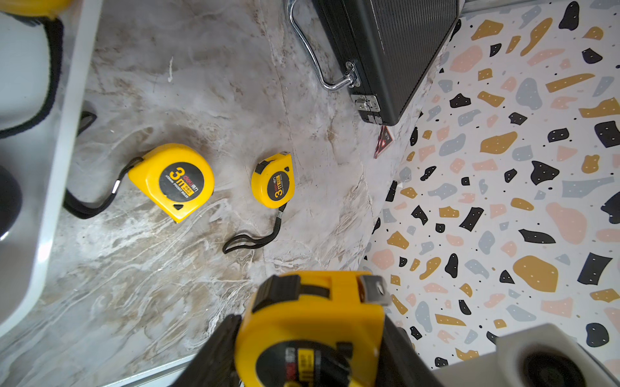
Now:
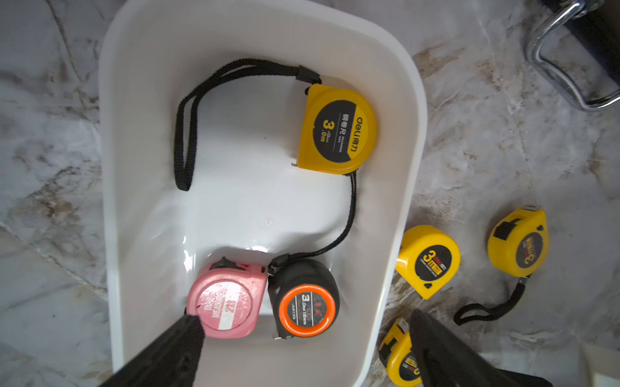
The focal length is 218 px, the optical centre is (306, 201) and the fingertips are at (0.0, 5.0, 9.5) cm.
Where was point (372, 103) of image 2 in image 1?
out of view
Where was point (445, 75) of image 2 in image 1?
out of view
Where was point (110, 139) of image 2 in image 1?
out of view
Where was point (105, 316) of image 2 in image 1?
out of view
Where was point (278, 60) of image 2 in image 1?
out of view
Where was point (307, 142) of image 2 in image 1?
out of view
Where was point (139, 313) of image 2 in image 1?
out of view
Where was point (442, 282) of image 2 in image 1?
[195, 205]
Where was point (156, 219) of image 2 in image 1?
out of view
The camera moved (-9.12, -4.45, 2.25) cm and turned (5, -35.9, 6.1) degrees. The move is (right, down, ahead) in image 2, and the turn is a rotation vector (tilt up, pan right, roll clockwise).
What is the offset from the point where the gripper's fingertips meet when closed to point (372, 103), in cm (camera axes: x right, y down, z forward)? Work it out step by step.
Match in image 1: out of view, so can't triangulate
Depth by eye ≈ 15.1 cm
Right of the camera ≈ 4.6 cm
Down from the camera ≈ -6.4 cm
From the fingertips = (right, down, depth) − fingertips = (4.6, -6.4, 15.1) − (0.0, 5.0, 9.5) = (4.6, -11.4, 5.6) cm
Between the fingers? no
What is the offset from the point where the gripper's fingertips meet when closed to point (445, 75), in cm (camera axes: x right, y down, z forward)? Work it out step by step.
Match in image 1: out of view, so can't triangulate
Depth by eye ≈ 18.5 cm
Right of the camera ≈ 11.9 cm
Down from the camera ≈ -10.1 cm
From the fingertips = (right, down, depth) − fingertips = (11.9, -10.1, 18.5) − (0.0, 5.0, 9.5) = (11.9, -15.1, 9.0) cm
Between the fingers? no
